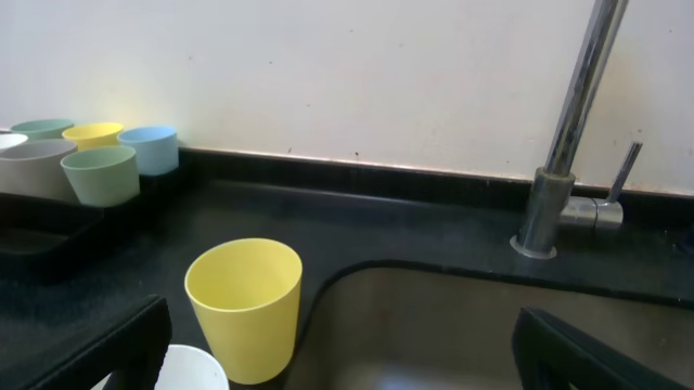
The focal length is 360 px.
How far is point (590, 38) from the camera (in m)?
0.301
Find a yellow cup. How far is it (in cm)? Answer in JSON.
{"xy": [244, 275], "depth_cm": 26.8}
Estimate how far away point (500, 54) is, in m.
0.407
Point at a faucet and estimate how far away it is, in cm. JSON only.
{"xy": [555, 207], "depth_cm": 35.4}
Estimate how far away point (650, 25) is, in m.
0.373
